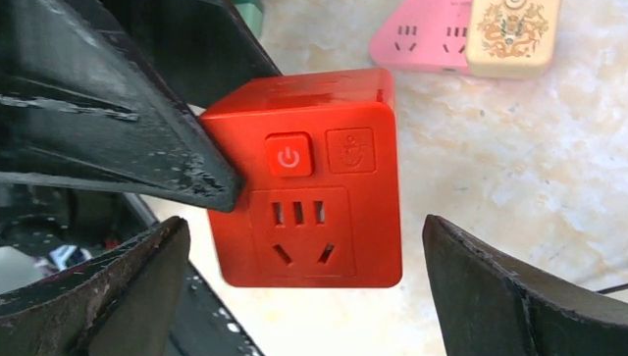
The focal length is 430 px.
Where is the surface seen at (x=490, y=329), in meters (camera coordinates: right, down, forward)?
(0.039, 0.033, 0.094)

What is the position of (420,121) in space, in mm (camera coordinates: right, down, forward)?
(96, -52, 383)

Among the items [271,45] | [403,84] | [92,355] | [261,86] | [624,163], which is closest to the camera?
[92,355]

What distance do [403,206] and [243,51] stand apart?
24.2 centimetres

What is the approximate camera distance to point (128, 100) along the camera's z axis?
10.9cm

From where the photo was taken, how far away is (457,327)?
114 mm

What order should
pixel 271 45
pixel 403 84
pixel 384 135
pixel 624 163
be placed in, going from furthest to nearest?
pixel 271 45 > pixel 403 84 > pixel 624 163 > pixel 384 135

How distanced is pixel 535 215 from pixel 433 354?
139mm

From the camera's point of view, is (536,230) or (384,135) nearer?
(384,135)

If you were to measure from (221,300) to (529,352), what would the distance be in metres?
0.38

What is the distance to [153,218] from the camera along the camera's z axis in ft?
1.54

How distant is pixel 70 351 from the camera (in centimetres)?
7.8

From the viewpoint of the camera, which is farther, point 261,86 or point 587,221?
point 587,221

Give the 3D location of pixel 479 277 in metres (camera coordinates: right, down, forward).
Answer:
(0.039, 0.023, 0.100)

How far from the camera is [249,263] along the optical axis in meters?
0.13

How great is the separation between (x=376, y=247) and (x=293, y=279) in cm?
2.8

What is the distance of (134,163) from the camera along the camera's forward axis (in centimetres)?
11.7

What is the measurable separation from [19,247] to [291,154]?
366mm

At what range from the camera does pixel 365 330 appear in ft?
1.20

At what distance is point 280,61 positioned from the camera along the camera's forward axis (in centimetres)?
44.7

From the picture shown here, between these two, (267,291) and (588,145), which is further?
(267,291)

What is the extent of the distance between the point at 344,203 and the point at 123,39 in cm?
7.3

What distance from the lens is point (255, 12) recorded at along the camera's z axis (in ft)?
1.47
